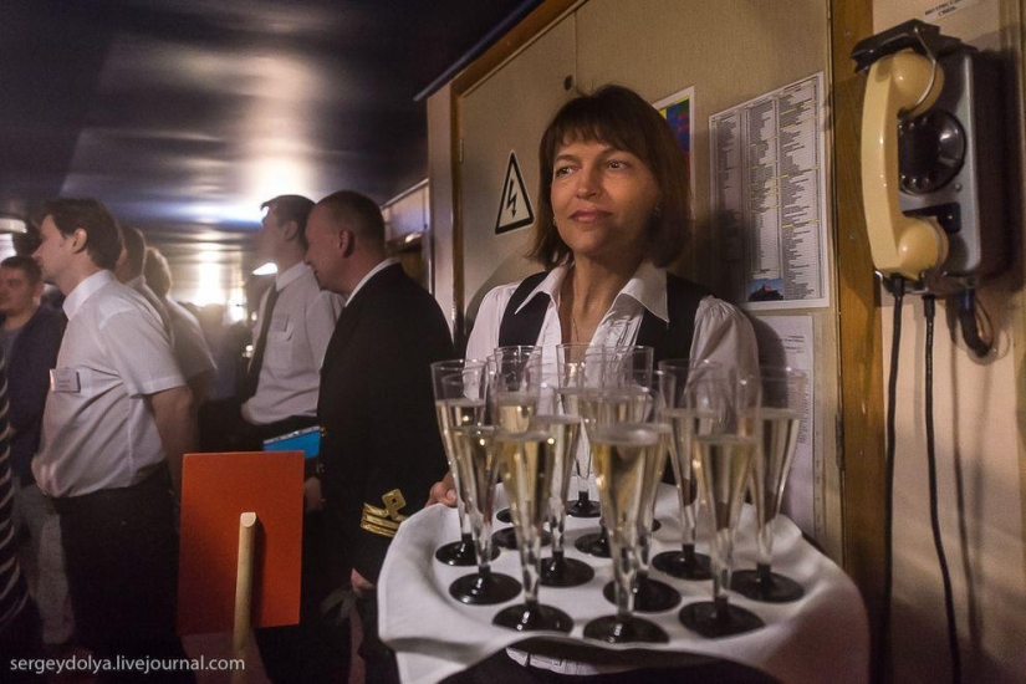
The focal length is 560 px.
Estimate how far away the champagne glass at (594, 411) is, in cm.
86.3
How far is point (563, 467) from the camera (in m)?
0.77
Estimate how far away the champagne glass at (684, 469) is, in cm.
75.3
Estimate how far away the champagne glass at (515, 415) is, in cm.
87.2
